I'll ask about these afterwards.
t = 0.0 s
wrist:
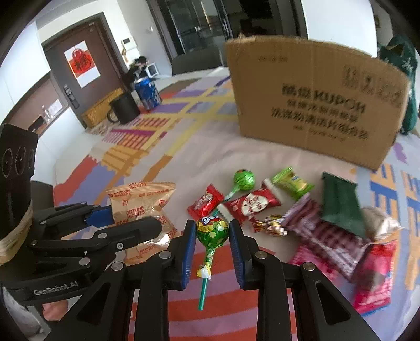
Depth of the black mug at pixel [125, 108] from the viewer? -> 16.9 inches
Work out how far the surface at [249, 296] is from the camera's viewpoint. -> 4.6 inches
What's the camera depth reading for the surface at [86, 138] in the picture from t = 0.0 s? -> 22.7 inches
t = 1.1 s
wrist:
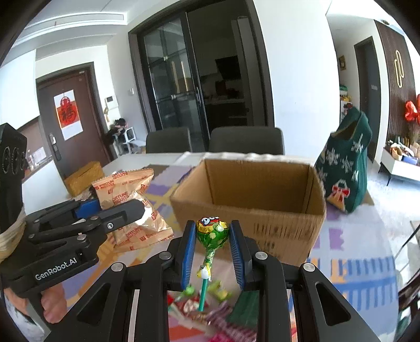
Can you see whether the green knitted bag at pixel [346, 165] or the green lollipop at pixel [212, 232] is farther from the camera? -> The green knitted bag
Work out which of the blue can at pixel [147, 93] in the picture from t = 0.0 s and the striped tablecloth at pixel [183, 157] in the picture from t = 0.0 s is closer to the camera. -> The striped tablecloth
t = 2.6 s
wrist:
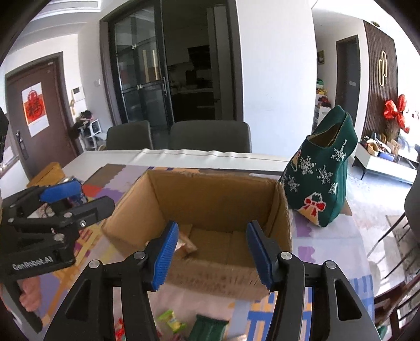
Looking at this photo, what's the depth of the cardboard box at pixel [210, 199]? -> 11.1 inches
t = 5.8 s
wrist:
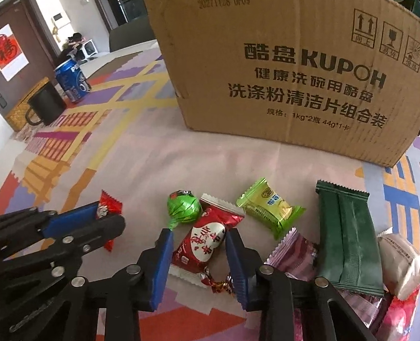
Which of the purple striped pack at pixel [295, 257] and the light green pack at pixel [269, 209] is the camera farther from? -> The light green pack
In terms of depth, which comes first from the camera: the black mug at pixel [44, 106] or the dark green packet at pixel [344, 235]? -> The dark green packet
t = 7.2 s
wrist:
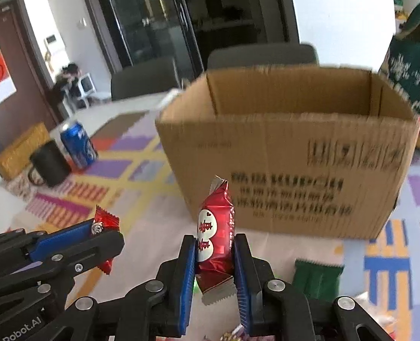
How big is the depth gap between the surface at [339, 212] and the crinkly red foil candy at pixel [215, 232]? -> 3.5 inches
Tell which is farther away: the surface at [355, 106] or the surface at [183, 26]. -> The surface at [183, 26]
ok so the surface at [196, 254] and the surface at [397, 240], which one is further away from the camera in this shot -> The surface at [397, 240]
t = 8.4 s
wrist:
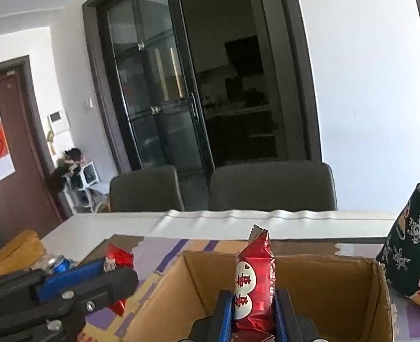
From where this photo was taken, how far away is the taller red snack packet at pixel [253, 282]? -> 4.0 inches
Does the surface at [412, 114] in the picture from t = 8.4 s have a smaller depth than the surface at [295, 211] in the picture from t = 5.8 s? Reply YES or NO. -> NO
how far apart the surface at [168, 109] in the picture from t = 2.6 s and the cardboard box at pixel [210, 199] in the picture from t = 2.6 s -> 57.9 inches
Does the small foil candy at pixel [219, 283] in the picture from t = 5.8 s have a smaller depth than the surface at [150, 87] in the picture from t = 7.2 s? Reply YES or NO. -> YES
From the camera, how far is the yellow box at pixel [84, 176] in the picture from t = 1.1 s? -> 27.5 inches
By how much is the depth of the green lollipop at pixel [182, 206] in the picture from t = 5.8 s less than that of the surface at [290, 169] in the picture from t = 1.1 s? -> 6.3 inches
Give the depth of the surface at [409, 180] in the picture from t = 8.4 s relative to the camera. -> 42.4 inches
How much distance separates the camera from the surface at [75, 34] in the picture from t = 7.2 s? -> 64.5 inches
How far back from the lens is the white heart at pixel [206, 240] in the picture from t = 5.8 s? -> 4.4 inches
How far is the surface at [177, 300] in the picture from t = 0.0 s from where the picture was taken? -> 4.9 inches
